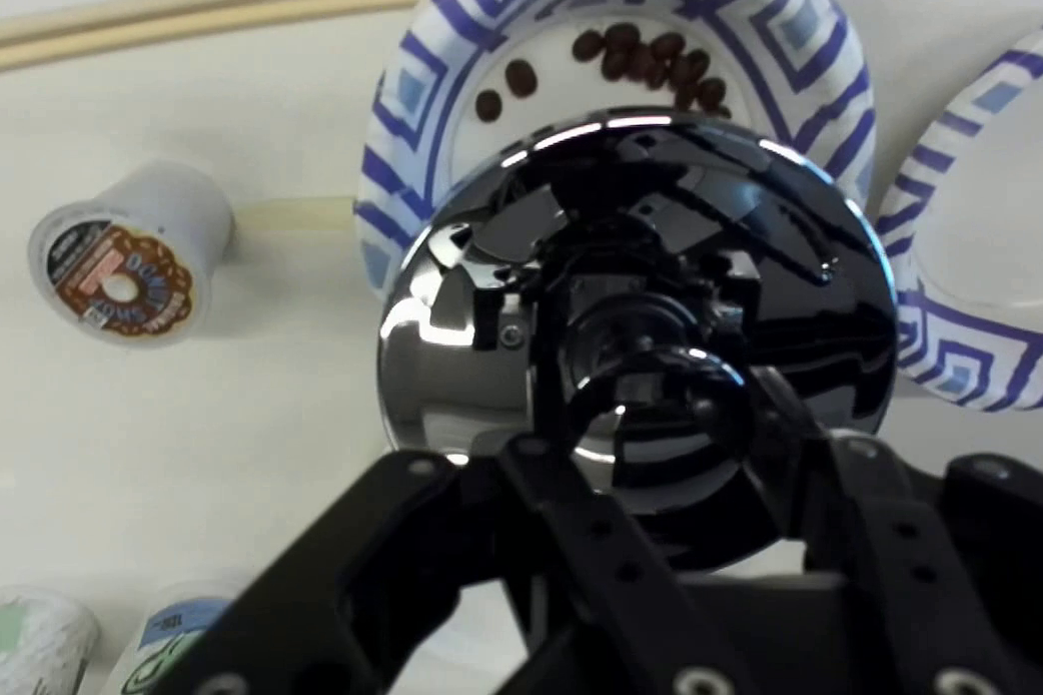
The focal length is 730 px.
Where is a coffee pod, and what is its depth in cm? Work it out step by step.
Position in the image: (131, 275)
Edges: (52, 306), (232, 216)
Apparent span = sqrt((232 - 52)^2 + (306 - 216)^2) = 201 px
True span: about 5.9 cm
Depth = focal length * true span / apparent span = 730 * 5.9 / 201 = 21.4 cm
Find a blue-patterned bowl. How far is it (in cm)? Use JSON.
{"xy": [410, 124], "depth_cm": 19.1}
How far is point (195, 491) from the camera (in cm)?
32.9
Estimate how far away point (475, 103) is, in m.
0.220
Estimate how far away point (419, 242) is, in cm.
16.7
